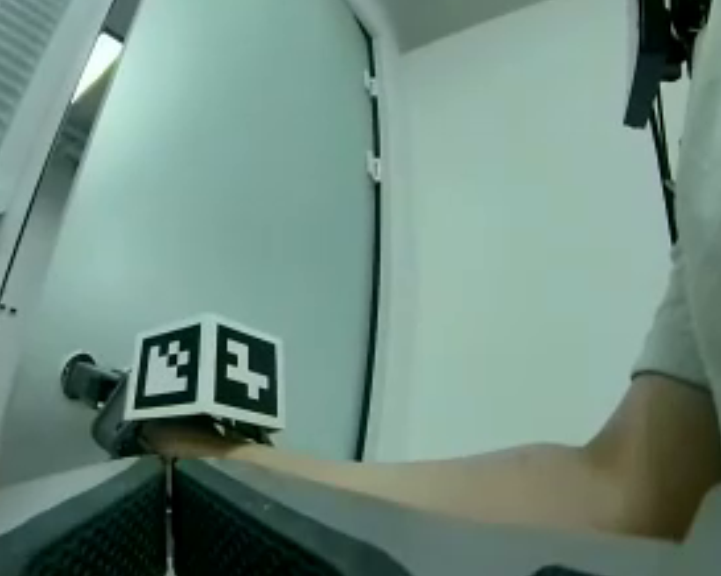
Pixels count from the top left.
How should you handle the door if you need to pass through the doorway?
Take hold of its handle and swing it slowly on its hinges, keeping clear of the person's arm.
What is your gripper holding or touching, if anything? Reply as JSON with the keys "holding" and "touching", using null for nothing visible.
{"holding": null, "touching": null}
Can you tell me whether the surface at (x=397, y=85) or the round knob at (x=91, y=379) is closer to the camera? Reply in plain English.
Closer: the round knob at (x=91, y=379)
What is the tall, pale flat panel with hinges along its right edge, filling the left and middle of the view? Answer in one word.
Door
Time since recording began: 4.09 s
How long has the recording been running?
4.09 seconds
